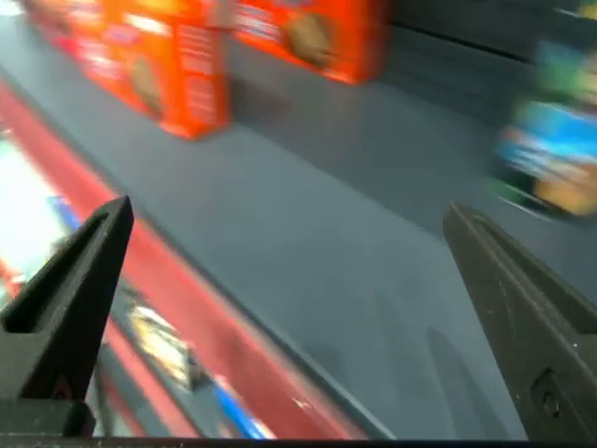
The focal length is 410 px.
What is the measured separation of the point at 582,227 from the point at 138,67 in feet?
1.22

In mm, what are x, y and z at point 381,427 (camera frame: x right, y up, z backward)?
(40, -100, -203)

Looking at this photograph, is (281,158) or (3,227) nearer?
(281,158)

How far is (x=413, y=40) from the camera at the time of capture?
42.4 centimetres

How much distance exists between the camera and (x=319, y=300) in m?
0.25

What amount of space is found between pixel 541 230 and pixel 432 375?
149mm

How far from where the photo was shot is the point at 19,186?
1422 millimetres

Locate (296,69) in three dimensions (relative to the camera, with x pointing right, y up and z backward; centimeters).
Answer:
(-0.3, 17.6, -46.1)

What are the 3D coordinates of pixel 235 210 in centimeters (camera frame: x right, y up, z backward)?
(-4.6, 1.0, -29.4)

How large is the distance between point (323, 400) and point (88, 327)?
15.9cm

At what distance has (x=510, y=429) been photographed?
201 mm

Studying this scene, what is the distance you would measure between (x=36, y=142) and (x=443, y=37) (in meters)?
0.41

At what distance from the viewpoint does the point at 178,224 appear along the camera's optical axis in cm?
28.3

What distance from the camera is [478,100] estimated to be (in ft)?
1.35

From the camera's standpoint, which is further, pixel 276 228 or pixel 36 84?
pixel 36 84

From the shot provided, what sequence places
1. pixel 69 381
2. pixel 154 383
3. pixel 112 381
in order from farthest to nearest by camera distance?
pixel 112 381 > pixel 154 383 > pixel 69 381

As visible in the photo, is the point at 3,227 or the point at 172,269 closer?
the point at 172,269

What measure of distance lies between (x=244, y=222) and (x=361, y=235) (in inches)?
3.22

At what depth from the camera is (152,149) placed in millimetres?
339

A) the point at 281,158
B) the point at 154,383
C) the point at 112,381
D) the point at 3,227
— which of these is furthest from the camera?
the point at 3,227

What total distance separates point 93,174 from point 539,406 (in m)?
0.33

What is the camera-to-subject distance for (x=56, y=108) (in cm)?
37.8

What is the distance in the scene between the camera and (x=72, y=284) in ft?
0.27
